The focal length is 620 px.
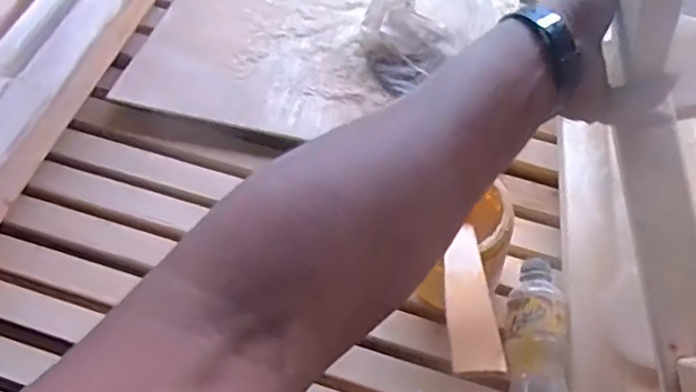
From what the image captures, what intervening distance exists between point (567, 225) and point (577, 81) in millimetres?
256

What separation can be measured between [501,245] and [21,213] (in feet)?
1.729

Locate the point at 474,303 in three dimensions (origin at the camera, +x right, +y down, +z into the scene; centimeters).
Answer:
(8.4, 7.1, 39.5)

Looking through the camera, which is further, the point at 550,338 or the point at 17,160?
the point at 17,160

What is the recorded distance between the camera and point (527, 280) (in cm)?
58.2

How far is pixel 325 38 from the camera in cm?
76.1

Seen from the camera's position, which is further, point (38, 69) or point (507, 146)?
point (38, 69)

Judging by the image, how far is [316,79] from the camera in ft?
2.424

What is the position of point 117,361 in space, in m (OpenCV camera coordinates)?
(-0.079, 0.059, 0.231)

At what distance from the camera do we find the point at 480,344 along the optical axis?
1.152 feet

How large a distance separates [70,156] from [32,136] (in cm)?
5.8

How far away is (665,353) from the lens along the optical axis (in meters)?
0.415

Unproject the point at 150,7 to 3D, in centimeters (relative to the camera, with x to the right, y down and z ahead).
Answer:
(-22.5, -22.0, 78.3)

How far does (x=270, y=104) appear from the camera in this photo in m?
0.740

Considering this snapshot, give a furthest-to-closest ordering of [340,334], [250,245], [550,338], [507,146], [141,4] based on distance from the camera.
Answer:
[141,4] > [550,338] > [507,146] > [340,334] > [250,245]

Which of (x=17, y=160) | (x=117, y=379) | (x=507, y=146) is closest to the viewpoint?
(x=117, y=379)

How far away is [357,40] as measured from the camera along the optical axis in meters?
0.750

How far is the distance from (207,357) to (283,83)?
53.7cm

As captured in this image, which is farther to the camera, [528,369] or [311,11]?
[311,11]

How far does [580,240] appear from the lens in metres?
0.591

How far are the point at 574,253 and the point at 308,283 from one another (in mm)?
407

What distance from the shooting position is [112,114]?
2.482 ft

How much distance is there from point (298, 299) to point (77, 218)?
0.596 metres
